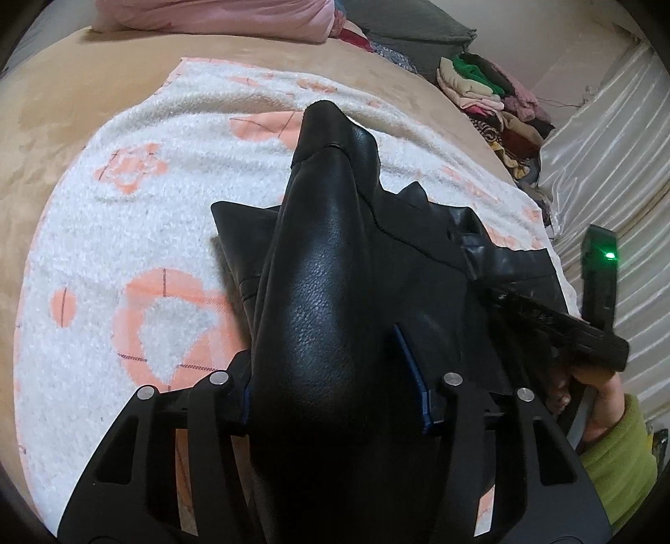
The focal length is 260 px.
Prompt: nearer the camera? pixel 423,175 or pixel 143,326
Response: Pixel 143,326

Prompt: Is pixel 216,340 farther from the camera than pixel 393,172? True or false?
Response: False

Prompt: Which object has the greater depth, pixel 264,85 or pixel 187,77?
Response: Pixel 264,85

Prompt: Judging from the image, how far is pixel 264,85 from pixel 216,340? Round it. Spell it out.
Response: Thirteen inches

